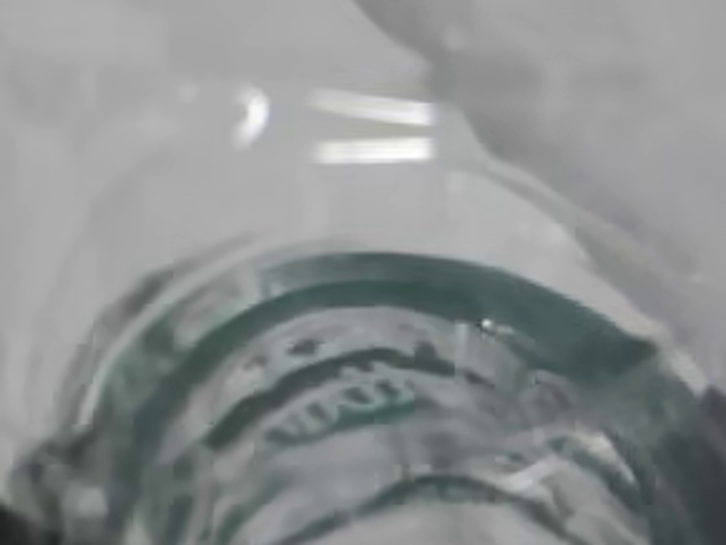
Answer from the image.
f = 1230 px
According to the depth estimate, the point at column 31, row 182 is 12 in from the camera.
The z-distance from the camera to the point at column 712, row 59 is 13 in.
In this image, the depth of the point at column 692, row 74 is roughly 13 in.
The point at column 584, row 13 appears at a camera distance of 13 in.
